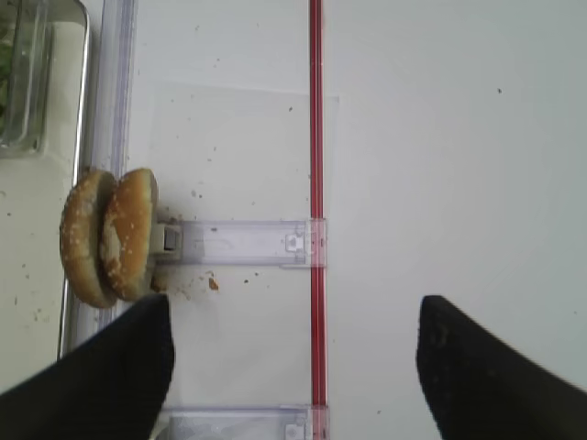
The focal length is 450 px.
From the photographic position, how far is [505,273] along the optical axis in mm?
349

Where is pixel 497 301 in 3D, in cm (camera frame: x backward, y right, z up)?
(-34.6, 15.4, -7.3)

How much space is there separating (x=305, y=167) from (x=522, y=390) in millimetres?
300

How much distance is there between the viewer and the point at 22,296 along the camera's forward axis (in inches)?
13.82

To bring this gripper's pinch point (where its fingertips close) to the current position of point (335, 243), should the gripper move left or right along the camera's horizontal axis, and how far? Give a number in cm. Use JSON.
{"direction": "right", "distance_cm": 3.1}

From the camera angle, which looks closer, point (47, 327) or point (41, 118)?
point (47, 327)

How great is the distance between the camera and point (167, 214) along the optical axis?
1.184 feet

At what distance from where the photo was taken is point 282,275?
35.1cm

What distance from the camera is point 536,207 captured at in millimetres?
358

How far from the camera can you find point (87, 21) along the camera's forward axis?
1.223ft

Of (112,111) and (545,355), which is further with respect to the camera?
(112,111)

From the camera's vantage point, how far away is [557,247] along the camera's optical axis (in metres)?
0.352

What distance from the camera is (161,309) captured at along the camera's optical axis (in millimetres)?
109

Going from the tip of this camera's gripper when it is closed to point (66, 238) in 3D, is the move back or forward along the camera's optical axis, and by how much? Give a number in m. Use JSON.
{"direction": "forward", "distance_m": 0.144}

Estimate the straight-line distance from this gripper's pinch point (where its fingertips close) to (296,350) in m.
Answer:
0.234

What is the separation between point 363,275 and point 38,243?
0.846 feet

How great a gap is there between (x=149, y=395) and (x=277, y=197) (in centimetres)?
26.4

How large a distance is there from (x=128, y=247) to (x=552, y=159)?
1.078 feet

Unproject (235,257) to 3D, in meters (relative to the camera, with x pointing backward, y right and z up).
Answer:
(-0.354, -0.048, -0.040)

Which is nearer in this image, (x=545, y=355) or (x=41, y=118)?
(x=545, y=355)

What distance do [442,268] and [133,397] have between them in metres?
0.296

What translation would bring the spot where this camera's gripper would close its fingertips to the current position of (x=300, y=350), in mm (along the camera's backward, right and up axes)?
(-221, 3, -77)

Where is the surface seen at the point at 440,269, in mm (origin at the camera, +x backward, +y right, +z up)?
(-351, 113, -49)

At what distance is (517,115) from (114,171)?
33.5 centimetres

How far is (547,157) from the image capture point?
36.6 centimetres
